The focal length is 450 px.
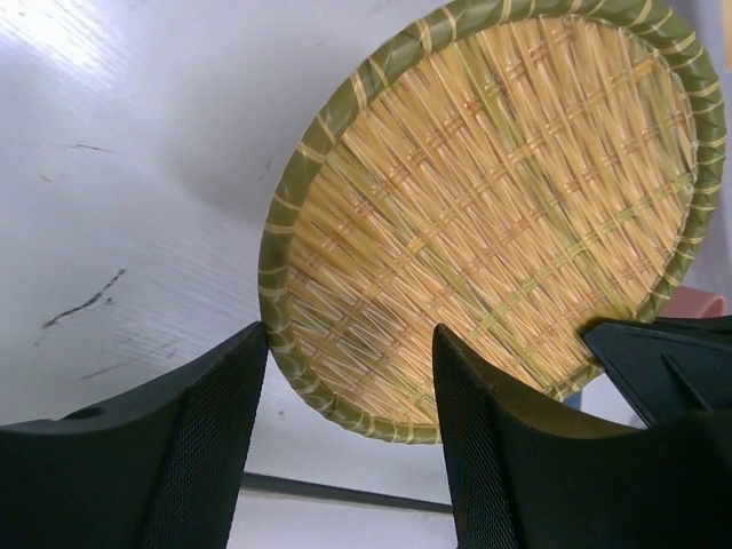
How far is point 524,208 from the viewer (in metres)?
0.163

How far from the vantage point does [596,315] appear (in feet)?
0.643

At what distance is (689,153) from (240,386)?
0.582ft

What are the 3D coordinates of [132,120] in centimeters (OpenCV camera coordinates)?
(-9.8, -6.6, 18.7)

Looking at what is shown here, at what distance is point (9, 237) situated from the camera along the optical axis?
17.6 centimetres

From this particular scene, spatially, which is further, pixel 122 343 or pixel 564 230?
pixel 122 343

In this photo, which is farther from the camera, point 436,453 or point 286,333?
point 436,453

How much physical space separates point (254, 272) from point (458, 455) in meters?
0.169

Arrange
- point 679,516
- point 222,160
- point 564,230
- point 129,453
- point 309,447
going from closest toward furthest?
point 679,516
point 129,453
point 564,230
point 222,160
point 309,447

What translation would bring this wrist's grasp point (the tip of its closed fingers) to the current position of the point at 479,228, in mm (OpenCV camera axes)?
(47, -35, 12)

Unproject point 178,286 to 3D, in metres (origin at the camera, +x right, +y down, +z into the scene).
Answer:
(-0.093, 0.004, 0.223)

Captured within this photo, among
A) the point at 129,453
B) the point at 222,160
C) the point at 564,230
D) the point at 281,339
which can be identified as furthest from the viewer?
the point at 222,160

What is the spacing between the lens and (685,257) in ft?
0.614

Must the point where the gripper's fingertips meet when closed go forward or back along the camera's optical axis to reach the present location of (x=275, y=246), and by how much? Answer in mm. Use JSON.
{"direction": "back", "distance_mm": 21}

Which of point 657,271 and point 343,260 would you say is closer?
point 343,260

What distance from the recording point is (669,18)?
13.4 cm

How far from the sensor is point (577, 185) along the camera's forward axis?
0.164 m

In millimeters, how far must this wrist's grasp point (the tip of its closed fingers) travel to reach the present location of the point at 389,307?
20

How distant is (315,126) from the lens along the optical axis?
11.9cm

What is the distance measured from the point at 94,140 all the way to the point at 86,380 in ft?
0.368

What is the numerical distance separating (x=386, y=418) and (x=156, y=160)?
0.488 ft

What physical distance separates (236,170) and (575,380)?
0.190 meters

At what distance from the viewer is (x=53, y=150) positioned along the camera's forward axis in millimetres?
175

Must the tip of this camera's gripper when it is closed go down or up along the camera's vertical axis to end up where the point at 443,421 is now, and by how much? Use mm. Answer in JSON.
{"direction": "down", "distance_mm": 22}

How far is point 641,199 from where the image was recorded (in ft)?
0.566

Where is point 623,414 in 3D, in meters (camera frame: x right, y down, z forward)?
(0.406, 0.214, 0.701)

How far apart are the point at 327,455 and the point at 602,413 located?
1.588 feet
